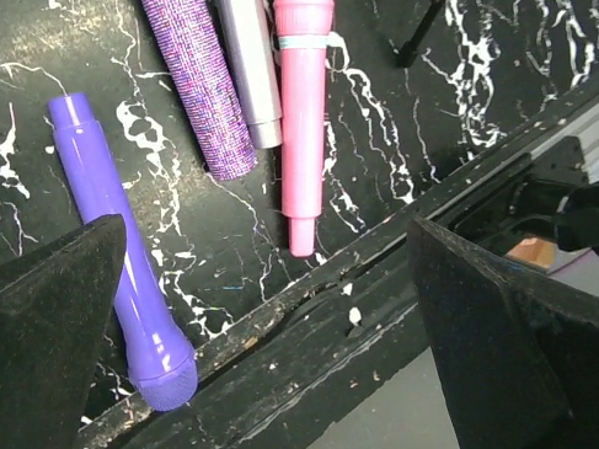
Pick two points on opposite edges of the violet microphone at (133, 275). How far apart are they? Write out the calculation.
Physical size ≈ 22.8 cm
Endpoints: (76, 95), (175, 407)
Size in the image = √((175 − 76)² + (407 − 95)²) = 327 px
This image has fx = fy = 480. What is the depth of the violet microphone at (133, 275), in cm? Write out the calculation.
Distance = focal length × physical size ÷ size in the image = 480 × 22.8 ÷ 327 = 33.5 cm
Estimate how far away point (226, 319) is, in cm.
40.1
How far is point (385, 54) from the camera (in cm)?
42.6
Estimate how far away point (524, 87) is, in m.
0.501
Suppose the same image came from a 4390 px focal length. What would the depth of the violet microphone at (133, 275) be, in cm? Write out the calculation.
Distance = focal length × physical size ÷ size in the image = 4390 × 22.8 ÷ 327 = 306.1 cm
